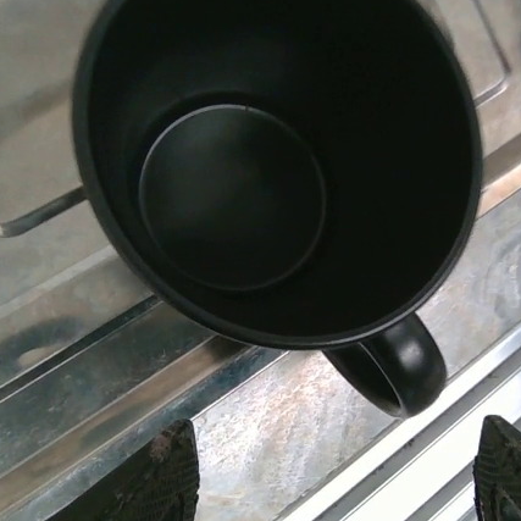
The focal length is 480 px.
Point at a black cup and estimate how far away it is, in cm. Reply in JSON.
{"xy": [277, 155], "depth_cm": 17.4}
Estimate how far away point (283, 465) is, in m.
0.193
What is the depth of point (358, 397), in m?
0.203
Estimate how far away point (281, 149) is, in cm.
17.4
